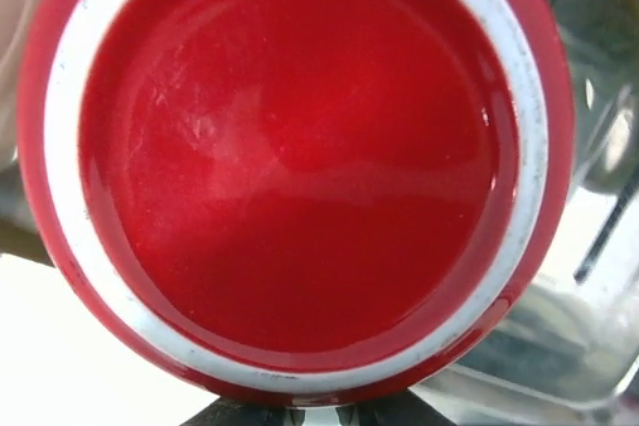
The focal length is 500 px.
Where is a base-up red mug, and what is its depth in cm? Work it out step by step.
Location: (298, 188)
Edge pixels: (28, 194), (565, 194)
Size in the image = 565 - 28 = 537 px
Actual size ≈ 8.5 cm
Distance = focal length · actual size / size in the image = 500 · 8.5 / 537 = 7.9 cm
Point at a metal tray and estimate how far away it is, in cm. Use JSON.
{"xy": [628, 310], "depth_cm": 20.2}
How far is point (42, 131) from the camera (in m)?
0.074
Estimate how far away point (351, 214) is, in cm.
8.0
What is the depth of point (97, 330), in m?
0.180
